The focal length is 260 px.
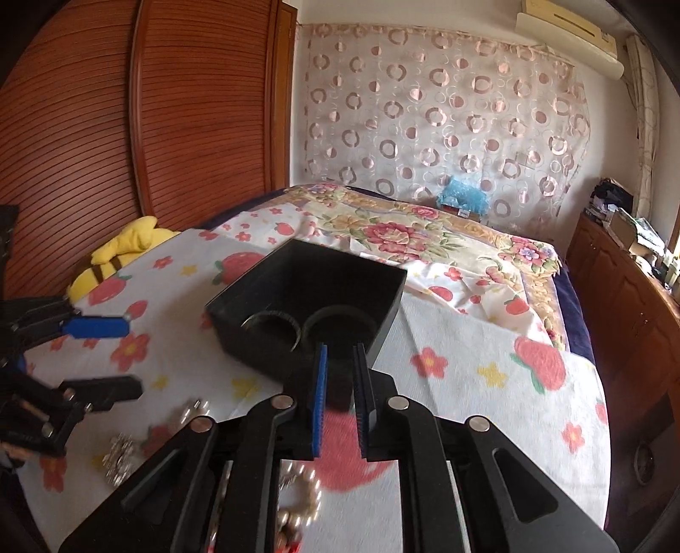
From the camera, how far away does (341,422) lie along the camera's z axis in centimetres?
17.2

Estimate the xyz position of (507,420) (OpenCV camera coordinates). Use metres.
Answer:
(0.144, 0.121, 0.165)

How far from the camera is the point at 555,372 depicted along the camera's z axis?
19.9 cm

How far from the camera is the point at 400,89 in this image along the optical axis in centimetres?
154.6

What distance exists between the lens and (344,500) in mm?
122

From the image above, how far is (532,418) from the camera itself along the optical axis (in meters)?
0.161

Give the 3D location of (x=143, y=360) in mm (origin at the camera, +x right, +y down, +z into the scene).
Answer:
(-194, 81, 194)

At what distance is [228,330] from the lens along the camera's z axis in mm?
184

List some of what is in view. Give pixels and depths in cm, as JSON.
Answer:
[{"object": "wooden wall panel", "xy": [170, 119], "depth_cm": 66.4}]

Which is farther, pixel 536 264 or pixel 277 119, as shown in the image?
pixel 277 119

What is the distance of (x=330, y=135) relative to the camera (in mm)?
1969

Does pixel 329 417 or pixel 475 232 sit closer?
pixel 329 417

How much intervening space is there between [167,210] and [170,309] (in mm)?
770

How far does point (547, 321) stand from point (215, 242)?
0.951 metres

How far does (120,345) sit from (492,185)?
213.0 centimetres

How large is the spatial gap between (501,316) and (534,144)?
1567mm

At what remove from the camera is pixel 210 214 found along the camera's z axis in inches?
40.44
